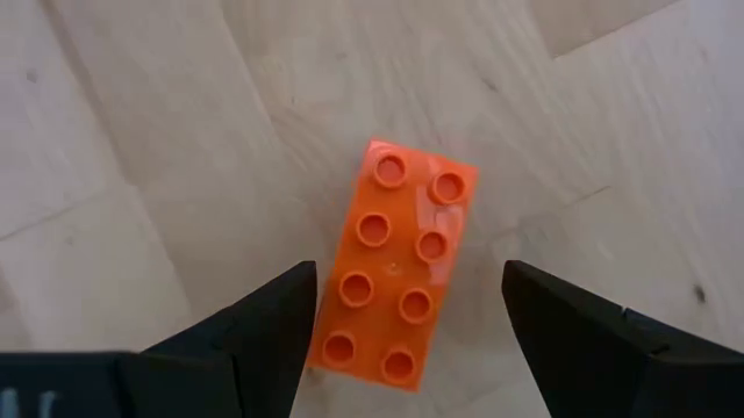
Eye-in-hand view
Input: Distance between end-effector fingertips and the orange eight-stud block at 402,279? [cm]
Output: 1.5 cm
